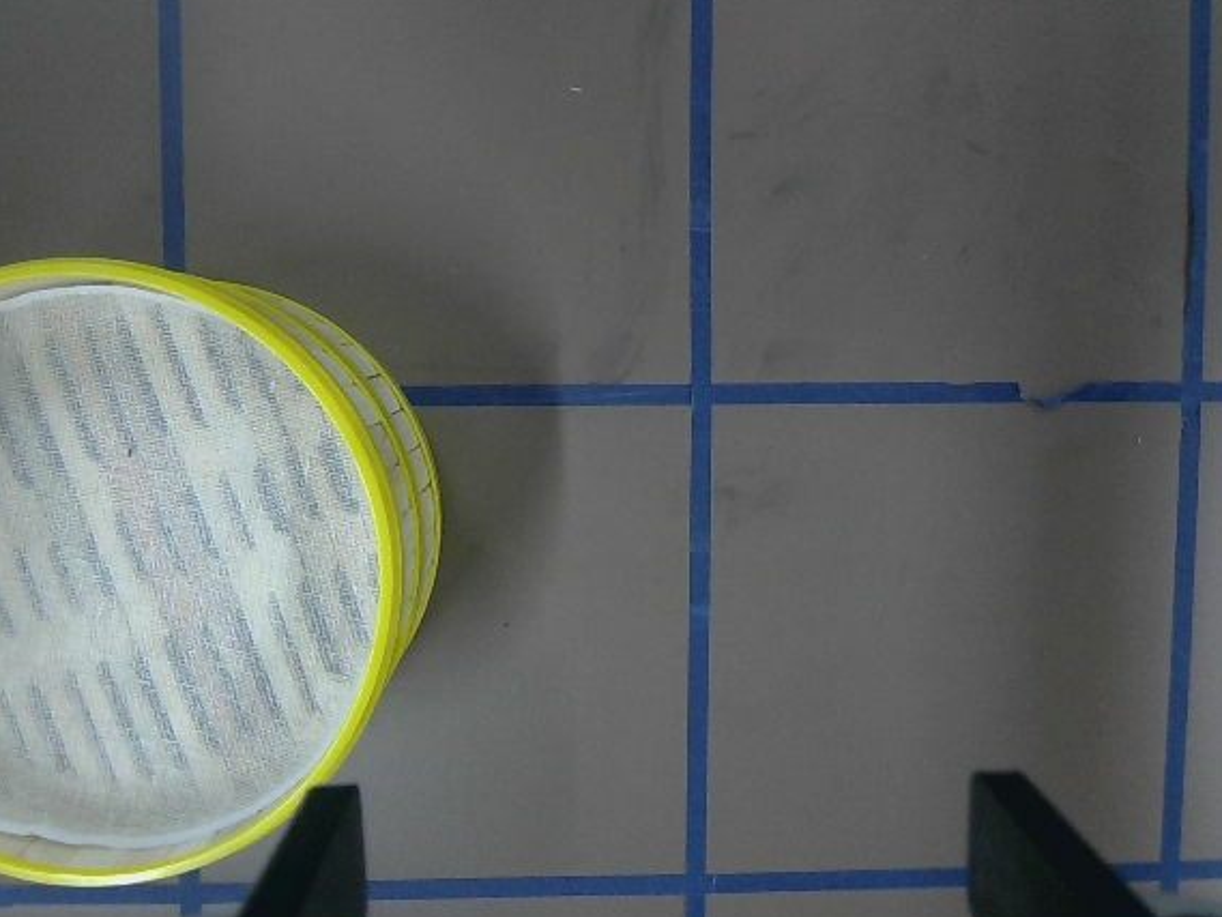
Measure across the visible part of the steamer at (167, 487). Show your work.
Physical size ~ 21.2 cm
Edges: (167, 271), (167, 875)
Size in the image = 875 - 271 = 604 px
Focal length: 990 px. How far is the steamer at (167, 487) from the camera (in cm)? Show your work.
Depth = focal length * physical size / size in the image = 990 * 21.2 / 604 = 34.7 cm
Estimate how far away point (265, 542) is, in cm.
38.0
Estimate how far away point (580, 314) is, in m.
0.464
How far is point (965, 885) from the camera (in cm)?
50.1
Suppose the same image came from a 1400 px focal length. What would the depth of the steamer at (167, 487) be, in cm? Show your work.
Depth = focal length * physical size / size in the image = 1400 * 21.2 / 604 = 49.1 cm
